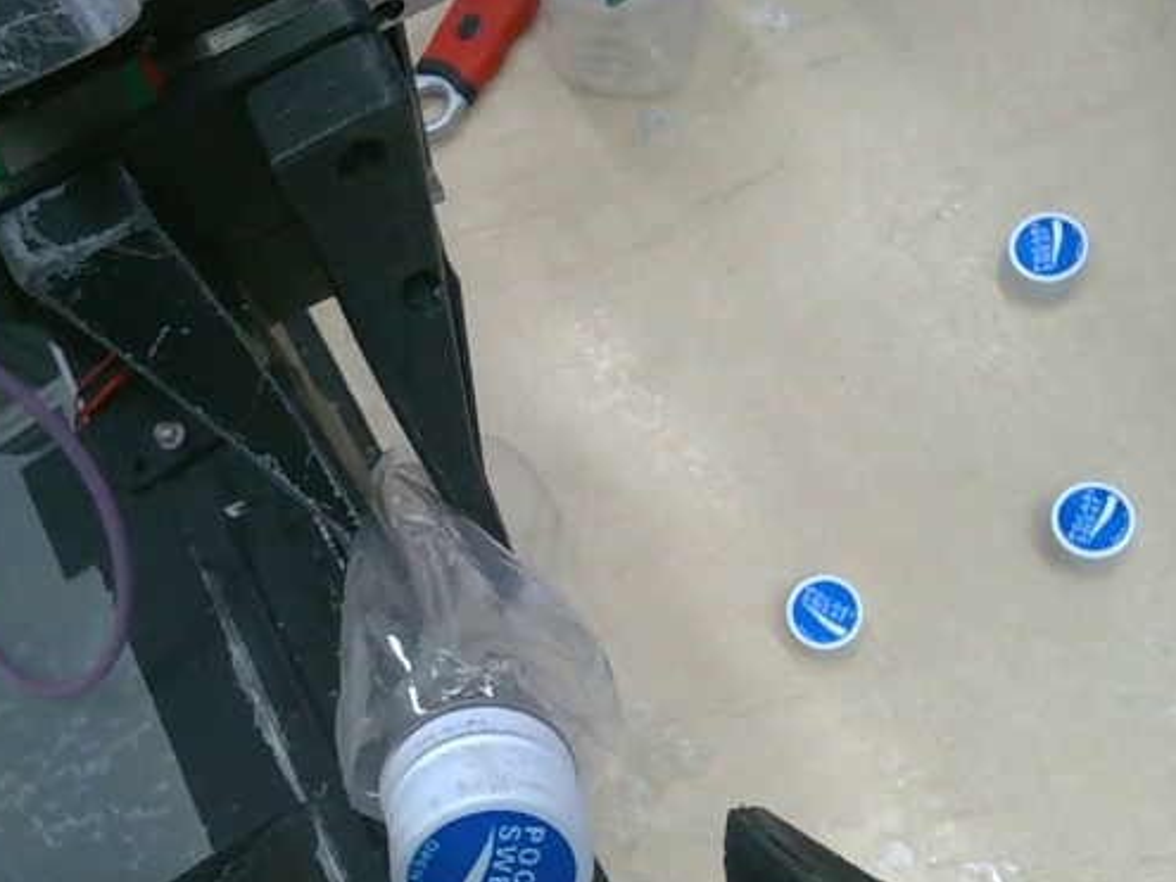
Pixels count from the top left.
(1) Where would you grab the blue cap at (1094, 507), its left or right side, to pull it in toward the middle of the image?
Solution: Left
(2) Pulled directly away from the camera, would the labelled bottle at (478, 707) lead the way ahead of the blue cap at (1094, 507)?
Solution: No
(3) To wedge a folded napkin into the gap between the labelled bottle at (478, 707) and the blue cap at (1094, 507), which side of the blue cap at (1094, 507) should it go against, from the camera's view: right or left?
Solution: Left
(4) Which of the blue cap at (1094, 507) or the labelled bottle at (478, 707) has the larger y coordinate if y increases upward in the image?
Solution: The blue cap
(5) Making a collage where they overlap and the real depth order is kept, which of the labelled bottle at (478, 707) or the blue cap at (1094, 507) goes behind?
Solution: The blue cap
